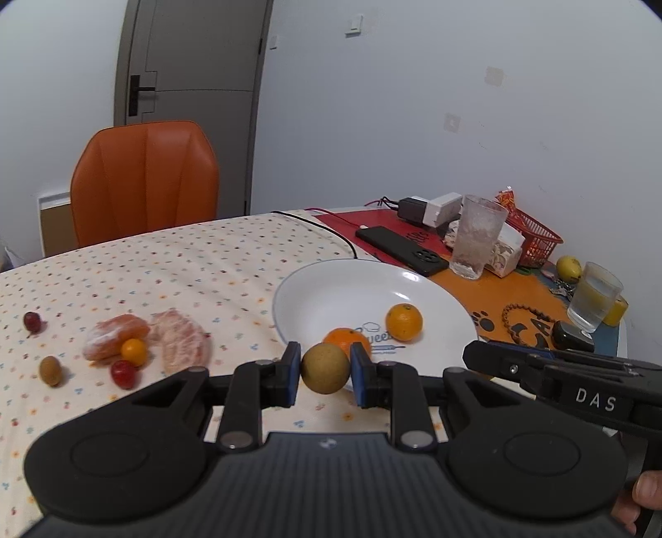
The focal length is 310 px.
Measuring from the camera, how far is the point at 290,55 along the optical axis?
1320mm

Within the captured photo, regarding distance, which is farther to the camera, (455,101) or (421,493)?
(455,101)

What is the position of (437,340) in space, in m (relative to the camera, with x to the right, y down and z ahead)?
(0.118, 0.069, 0.311)

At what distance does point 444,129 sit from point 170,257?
0.83 m

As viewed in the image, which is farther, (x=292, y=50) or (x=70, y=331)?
(x=292, y=50)

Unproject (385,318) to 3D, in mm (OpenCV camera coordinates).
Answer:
(60, 44, 312)

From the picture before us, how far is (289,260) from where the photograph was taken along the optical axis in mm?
436

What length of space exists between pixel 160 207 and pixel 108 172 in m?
0.21

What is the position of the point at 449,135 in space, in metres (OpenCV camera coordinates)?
(0.367, -0.424, 0.808)

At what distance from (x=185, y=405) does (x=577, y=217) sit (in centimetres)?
83.4

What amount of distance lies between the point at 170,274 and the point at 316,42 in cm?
136.1

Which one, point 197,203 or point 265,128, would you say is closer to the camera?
point 197,203

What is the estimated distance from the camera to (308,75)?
124.7cm

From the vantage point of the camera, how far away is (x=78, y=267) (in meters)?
0.34

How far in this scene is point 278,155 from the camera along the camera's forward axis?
63.40 inches

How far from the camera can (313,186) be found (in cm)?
141.9

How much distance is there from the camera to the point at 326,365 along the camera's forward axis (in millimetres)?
135

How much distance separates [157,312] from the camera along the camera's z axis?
0.30 metres

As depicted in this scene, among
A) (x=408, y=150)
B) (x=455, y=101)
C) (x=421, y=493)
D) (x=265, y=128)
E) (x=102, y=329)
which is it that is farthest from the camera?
(x=265, y=128)

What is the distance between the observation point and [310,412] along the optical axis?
0.23 meters

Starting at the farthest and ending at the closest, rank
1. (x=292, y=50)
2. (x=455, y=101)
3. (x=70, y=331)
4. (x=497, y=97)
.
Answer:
(x=292, y=50) → (x=455, y=101) → (x=497, y=97) → (x=70, y=331)

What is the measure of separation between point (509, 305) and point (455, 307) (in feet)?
0.54

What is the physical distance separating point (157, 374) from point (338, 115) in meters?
1.22
